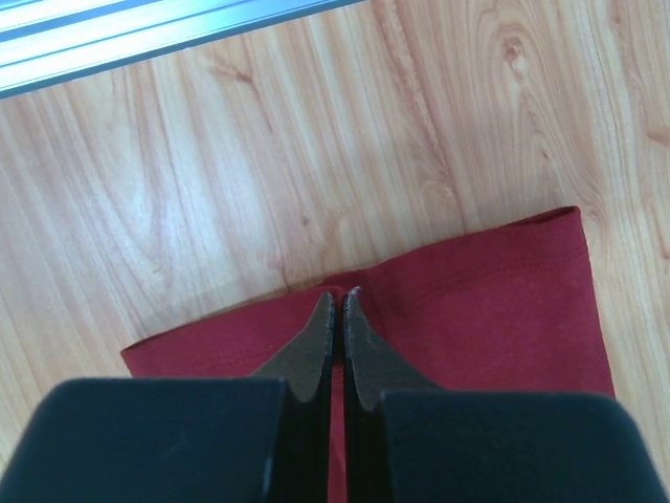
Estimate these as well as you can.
Distance of the aluminium rail at pixel 157,31 from the lens?
A) 9.7 in B) 6.9 in C) 13.6 in D) 19.2 in
-> B)
How long would a straight line from the surface at 247,168 to the aluminium rail at pixel 157,31 be?
A) 2.7 in B) 5.4 in
-> A)
how far is the surface at 498,324 from the surface at 261,359 in real life
A) 4.5 in B) 2.2 in
-> A)
Depth of the surface at 498,324 from the viewer?
A) 19.3 in B) 12.3 in C) 7.8 in D) 30.3 in
-> C)
